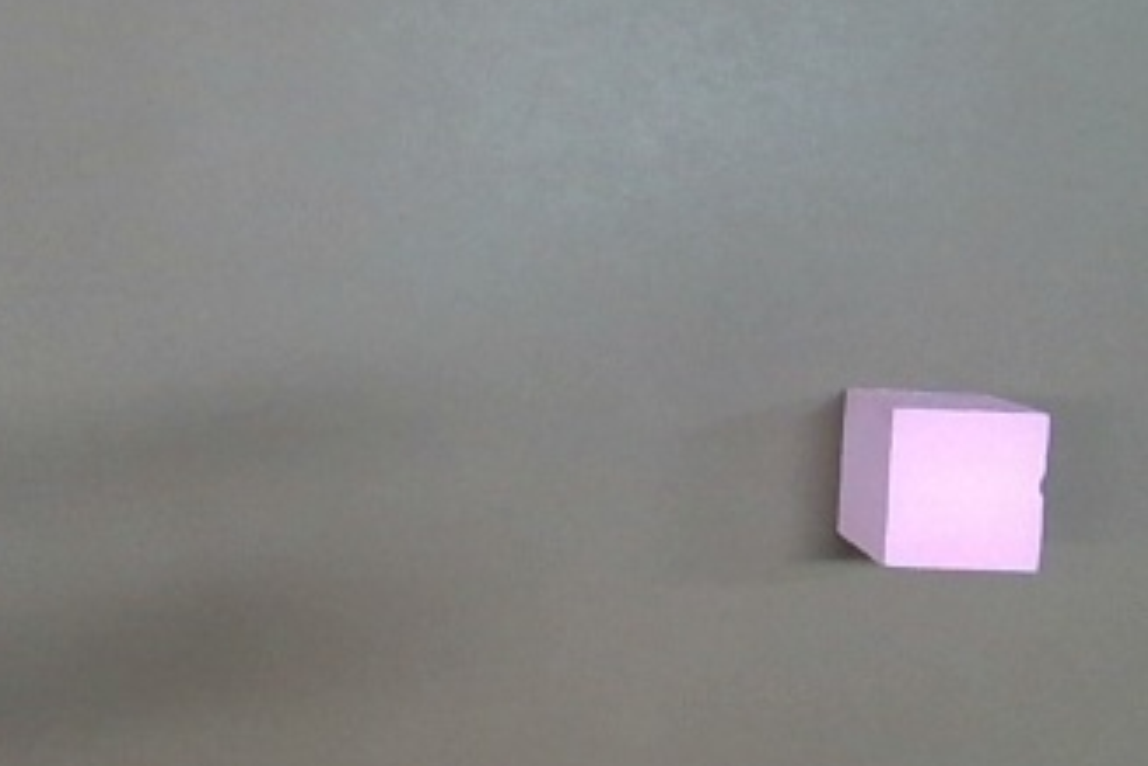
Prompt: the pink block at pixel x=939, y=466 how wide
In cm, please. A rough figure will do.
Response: It measures about 7 centimetres.

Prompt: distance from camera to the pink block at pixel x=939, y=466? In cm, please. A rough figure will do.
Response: It's roughly 51 centimetres from the lens.

